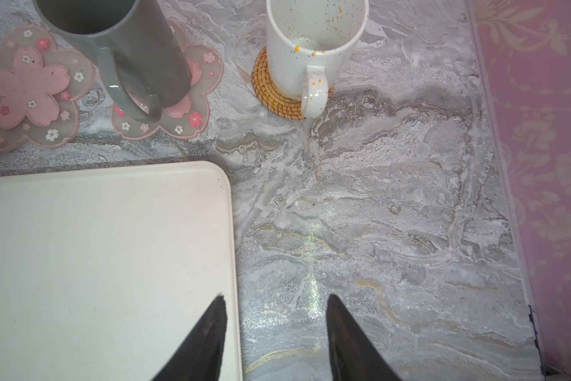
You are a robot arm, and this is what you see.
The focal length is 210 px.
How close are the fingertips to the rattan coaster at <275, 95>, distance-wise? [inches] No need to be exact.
about 9 inches
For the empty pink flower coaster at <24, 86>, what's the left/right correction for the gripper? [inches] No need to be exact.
left 12 inches
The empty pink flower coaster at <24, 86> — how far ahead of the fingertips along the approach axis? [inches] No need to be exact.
about 9 inches
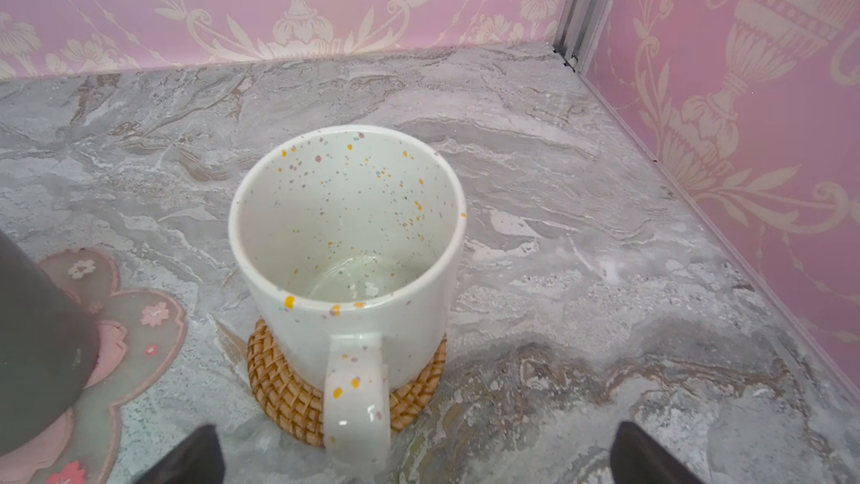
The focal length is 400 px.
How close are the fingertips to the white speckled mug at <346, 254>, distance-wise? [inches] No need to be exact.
about 6 inches
